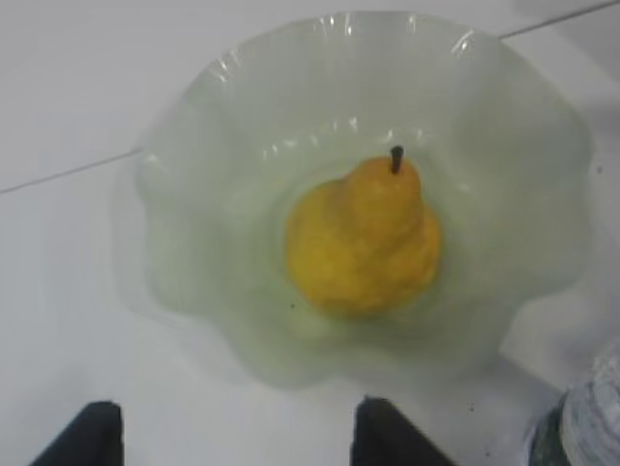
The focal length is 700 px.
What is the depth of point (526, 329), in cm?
35.1
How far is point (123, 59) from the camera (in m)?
0.490
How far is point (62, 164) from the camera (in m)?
0.456
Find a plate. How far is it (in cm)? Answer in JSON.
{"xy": [236, 102], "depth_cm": 40.1}
